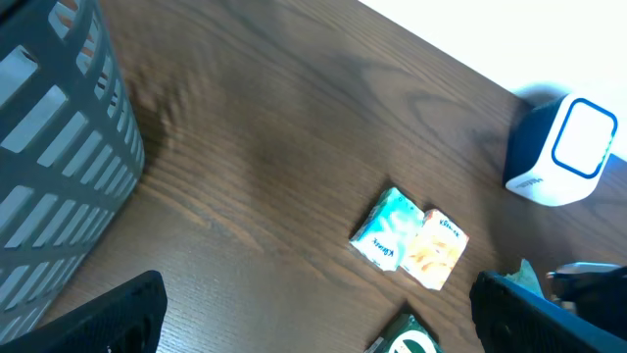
(1) Compute the distance along the gripper's forward axis from the finger tips to the grey slatted basket at 71,138. Reply in plain English.
Solution: 3.1 inches in the pointing direction.
(2) How far is the grey slatted basket at 71,138 laterally from where the fingertips are? Reply in plain English.
Solution: Estimate: 4.8 inches left.
(3) up or down in the picture so the gripper points at the grey slatted basket at 71,138
Reply in plain English.
Solution: Shift up.
